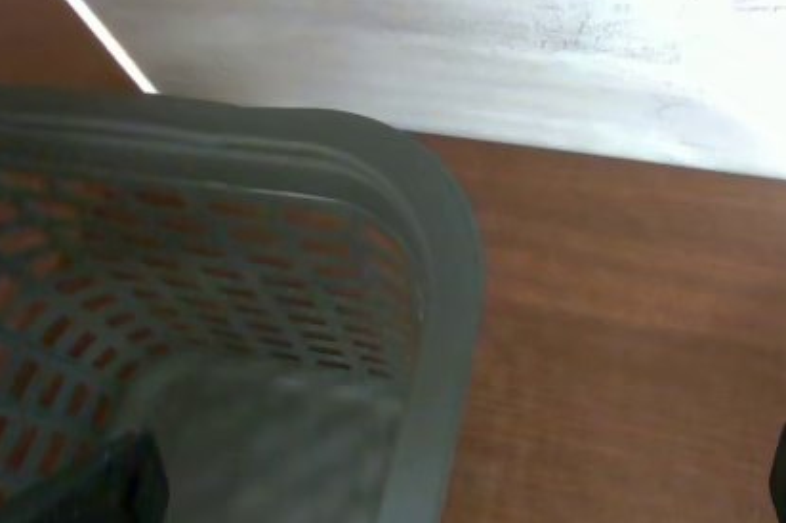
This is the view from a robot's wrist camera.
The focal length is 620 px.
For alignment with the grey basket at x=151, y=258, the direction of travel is left.
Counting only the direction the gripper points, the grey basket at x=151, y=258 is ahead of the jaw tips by 220 millimetres.
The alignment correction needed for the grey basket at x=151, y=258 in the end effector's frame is 171 millimetres left and 80 millimetres down.
